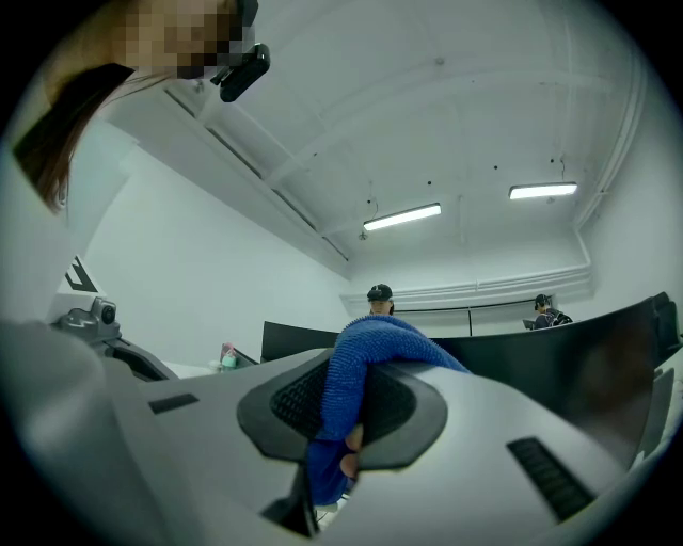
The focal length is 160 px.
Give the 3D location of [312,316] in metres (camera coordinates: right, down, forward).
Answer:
(-0.599, 0.777, 2.729)

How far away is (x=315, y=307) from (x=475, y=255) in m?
3.164

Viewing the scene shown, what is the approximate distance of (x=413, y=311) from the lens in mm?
3255

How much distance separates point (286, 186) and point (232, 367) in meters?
2.910

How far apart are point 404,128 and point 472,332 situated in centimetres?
346.5

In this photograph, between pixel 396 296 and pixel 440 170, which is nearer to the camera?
pixel 440 170

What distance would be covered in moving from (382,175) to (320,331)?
241.4 centimetres

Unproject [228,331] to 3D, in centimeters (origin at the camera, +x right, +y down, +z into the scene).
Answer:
(-138.2, 70.0, 159.3)

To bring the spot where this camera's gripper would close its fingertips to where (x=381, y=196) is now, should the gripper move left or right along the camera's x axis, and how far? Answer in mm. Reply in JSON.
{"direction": "right", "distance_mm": 607}

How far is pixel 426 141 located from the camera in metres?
1.630

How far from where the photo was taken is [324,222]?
340.7cm

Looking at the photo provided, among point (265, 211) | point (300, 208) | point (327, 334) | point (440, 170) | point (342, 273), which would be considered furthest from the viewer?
point (342, 273)

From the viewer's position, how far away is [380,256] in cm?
377.4

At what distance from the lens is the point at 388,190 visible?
246.0cm

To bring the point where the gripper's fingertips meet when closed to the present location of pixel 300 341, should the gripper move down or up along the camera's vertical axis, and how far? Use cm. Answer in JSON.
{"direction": "down", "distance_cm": 30.1}

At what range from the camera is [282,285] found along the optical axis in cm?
234.5

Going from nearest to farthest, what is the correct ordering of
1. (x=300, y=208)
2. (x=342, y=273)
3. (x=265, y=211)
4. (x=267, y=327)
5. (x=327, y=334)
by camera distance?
(x=327, y=334), (x=267, y=327), (x=265, y=211), (x=300, y=208), (x=342, y=273)

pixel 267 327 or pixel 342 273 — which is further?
pixel 342 273

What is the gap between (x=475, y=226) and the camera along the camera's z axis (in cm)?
261.0

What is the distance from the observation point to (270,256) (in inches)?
88.80

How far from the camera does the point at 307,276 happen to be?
2824mm

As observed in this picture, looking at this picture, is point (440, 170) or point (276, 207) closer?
point (440, 170)

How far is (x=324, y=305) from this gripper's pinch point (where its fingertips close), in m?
3.039

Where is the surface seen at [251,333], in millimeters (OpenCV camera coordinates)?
(-1210, 784, 1810)

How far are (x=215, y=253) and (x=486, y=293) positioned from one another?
414.8 centimetres

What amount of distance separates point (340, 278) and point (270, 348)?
2832mm

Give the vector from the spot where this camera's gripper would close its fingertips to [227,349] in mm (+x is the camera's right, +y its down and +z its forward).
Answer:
(-649, 377, 619)
